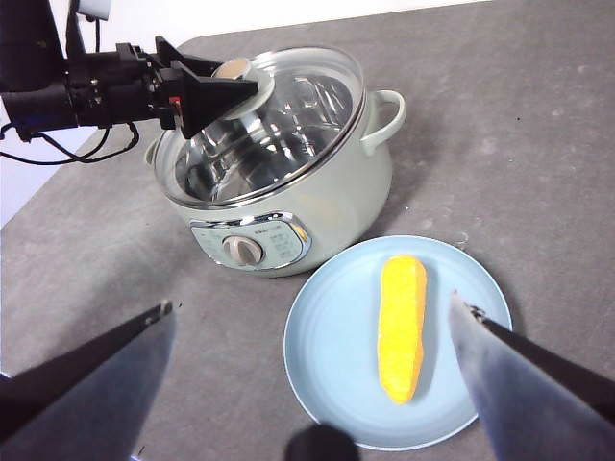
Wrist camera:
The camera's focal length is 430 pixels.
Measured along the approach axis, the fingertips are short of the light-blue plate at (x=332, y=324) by 26 cm.
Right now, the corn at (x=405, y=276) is 28 cm from the gripper tips.
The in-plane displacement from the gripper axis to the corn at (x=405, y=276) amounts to 8 cm to the right and 11 cm down.
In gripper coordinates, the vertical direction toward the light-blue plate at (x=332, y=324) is down.
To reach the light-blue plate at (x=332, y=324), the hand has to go right.
